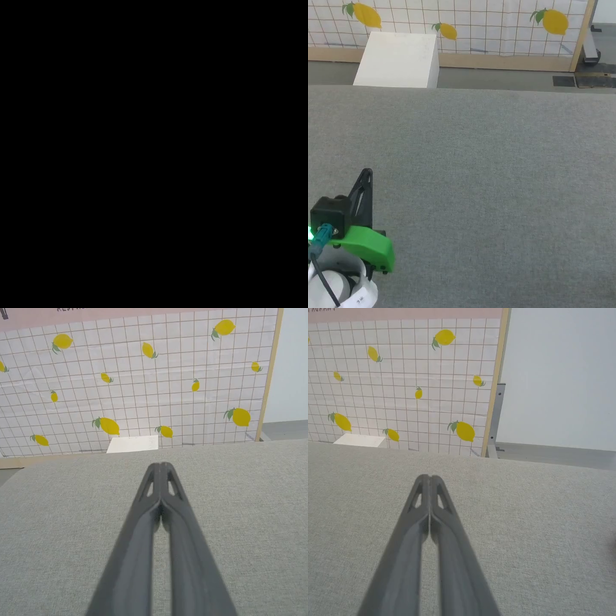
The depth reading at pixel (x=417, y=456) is 431 mm.
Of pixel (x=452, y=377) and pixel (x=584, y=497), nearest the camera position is pixel (x=584, y=497).
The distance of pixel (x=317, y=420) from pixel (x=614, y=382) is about 1353 mm.
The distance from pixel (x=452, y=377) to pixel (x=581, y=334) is 537 mm.
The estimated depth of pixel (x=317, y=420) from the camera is 941 mm.
